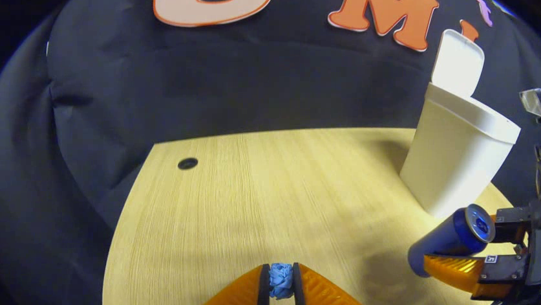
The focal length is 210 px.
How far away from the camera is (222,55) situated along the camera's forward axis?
1.286 ft

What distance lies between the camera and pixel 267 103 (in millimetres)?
487

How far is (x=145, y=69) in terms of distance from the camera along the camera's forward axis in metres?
0.36

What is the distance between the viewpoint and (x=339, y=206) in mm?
339

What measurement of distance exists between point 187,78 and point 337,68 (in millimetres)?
347

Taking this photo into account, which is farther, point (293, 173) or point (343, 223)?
point (293, 173)

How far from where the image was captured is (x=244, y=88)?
45.3 centimetres

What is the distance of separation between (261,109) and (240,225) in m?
0.32

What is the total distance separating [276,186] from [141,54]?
436 millimetres

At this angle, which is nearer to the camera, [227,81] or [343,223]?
[343,223]

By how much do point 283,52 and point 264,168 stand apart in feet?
0.95

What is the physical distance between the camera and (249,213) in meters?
0.33

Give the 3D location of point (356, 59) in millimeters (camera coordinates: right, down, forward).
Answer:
(207, -270, 438)

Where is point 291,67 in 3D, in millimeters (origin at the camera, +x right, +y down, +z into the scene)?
(44, -221, 435)

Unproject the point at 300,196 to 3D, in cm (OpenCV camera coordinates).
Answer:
(5.5, 8.9, 36.0)

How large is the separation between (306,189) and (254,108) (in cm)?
25.4

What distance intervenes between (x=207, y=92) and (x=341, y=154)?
1.165 feet

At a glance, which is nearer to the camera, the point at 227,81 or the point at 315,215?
the point at 315,215

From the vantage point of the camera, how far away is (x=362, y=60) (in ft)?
1.45

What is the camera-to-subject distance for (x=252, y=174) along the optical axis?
0.41 m

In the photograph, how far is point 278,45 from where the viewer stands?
39.3 centimetres
